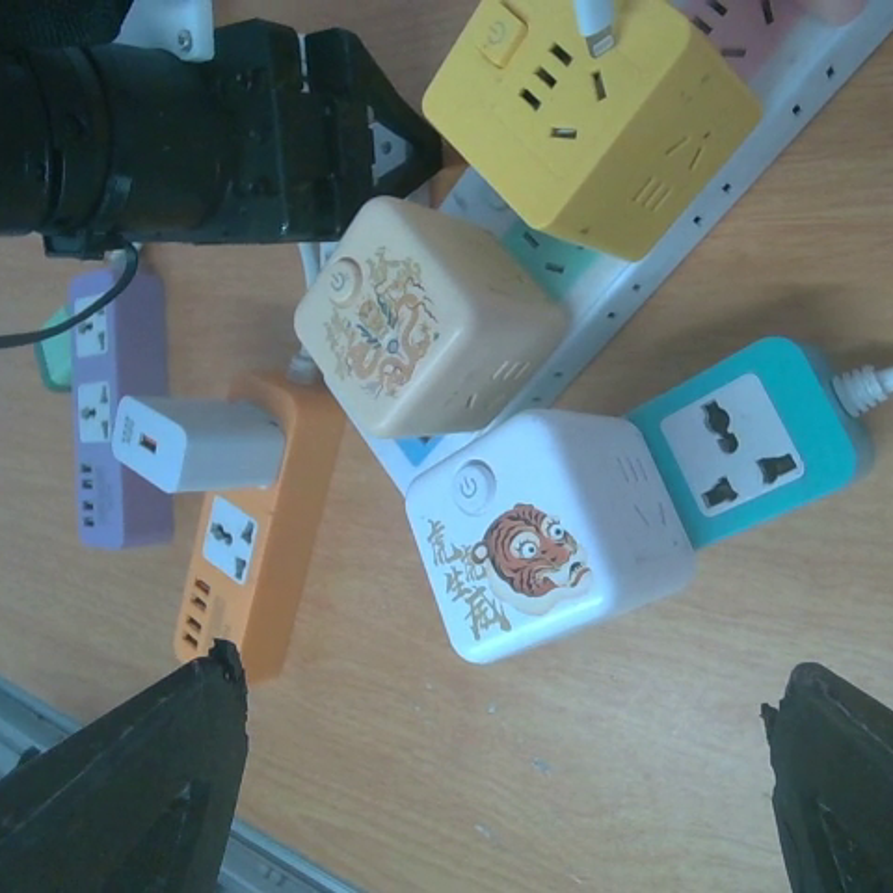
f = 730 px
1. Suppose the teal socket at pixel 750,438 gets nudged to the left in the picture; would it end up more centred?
Yes.
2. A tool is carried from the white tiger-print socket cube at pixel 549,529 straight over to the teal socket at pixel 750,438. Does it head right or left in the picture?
Right.
